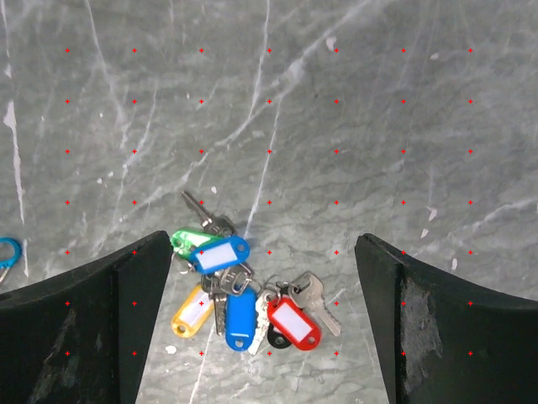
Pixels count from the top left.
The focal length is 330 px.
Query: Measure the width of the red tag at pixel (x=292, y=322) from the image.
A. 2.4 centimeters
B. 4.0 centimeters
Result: A
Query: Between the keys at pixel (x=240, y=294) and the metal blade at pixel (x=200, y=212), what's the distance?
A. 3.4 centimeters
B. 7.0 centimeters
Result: B
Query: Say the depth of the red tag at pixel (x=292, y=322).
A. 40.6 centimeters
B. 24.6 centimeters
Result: B
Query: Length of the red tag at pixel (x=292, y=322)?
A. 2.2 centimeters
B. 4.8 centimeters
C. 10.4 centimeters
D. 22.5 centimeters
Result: B
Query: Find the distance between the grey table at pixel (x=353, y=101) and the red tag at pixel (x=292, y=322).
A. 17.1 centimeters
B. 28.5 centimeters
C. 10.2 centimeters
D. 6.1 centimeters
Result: A
